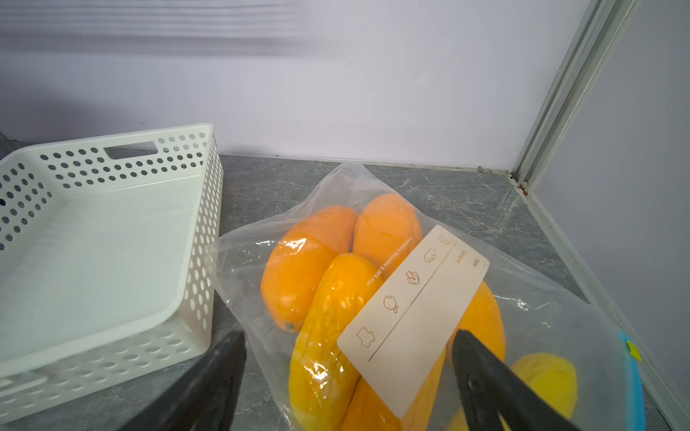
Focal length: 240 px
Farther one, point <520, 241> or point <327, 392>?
point <520, 241>
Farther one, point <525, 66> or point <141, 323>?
point <525, 66>
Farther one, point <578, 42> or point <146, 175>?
point <146, 175>
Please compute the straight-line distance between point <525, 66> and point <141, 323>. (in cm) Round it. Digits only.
51
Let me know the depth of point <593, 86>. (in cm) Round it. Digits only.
35
